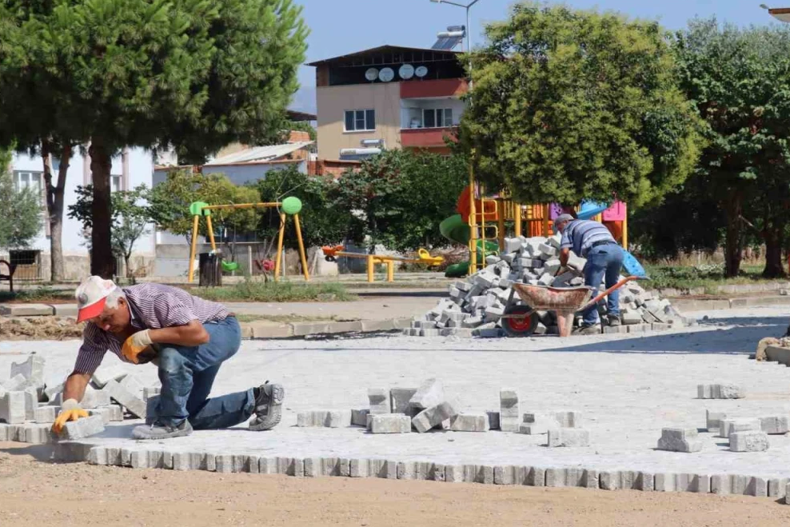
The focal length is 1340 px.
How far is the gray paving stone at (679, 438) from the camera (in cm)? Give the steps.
Edges: (657, 440), (702, 443)
True size ~ 25.0 cm
Size in the image = sqrt((702 - 657)**2 + (443 - 440)**2) = 45 px
Distance = focal length * true size / size in the image = 1340 * 25.0 / 45 = 744.4 cm
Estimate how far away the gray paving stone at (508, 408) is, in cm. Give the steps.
Edges: (510, 389), (510, 431)
True size ~ 26.9 cm
Size in the image = 431 - 389 = 42 px
Distance = focal length * true size / size in the image = 1340 * 26.9 / 42 = 858.2 cm
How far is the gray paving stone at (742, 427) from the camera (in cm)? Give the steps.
Edges: (719, 429), (760, 424)
True size ~ 23.5 cm
Size in the image = sqrt((760 - 719)**2 + (429 - 424)**2) = 41 px
Distance = focal length * true size / size in the image = 1340 * 23.5 / 41 = 768.0 cm
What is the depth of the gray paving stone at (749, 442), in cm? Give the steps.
Edges: (728, 443), (768, 441)
True size ~ 22.4 cm
Size in the image = sqrt((768 - 728)**2 + (443 - 441)**2) = 40 px
Distance = focal length * true size / size in the image = 1340 * 22.4 / 40 = 750.4 cm
